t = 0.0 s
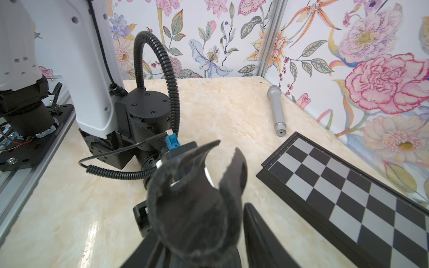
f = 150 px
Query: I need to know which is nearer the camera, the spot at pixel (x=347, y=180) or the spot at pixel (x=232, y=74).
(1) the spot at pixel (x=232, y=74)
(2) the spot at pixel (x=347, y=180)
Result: (2) the spot at pixel (x=347, y=180)
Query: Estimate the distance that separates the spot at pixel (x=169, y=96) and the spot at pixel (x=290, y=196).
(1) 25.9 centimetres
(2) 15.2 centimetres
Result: (1) 25.9 centimetres
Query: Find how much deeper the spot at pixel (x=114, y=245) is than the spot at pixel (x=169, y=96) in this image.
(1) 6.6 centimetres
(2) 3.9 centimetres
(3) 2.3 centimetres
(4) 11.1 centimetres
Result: (1) 6.6 centimetres
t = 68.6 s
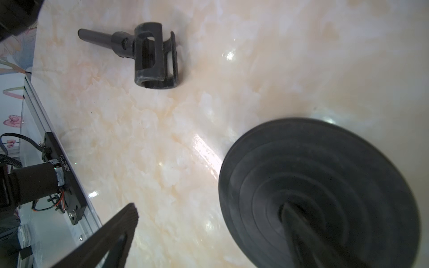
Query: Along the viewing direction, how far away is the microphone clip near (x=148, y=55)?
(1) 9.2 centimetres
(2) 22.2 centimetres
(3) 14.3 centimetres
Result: (3) 14.3 centimetres
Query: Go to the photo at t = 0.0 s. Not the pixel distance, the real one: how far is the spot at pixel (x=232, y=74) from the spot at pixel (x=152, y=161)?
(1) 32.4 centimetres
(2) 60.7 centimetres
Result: (2) 60.7 centimetres
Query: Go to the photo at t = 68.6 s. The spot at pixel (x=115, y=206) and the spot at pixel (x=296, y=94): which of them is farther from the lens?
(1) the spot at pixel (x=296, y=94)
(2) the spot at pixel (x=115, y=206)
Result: (2) the spot at pixel (x=115, y=206)
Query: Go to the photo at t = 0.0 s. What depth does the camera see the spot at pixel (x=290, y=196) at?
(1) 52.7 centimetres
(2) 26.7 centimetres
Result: (2) 26.7 centimetres
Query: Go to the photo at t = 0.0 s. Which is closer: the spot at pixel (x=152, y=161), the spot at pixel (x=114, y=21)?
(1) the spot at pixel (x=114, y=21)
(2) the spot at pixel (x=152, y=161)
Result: (2) the spot at pixel (x=152, y=161)
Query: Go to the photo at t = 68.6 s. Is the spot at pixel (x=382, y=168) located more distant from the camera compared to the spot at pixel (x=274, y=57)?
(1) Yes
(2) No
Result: (2) No
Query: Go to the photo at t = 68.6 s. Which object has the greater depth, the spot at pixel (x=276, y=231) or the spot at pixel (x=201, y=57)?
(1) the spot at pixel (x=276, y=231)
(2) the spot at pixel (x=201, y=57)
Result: (2) the spot at pixel (x=201, y=57)
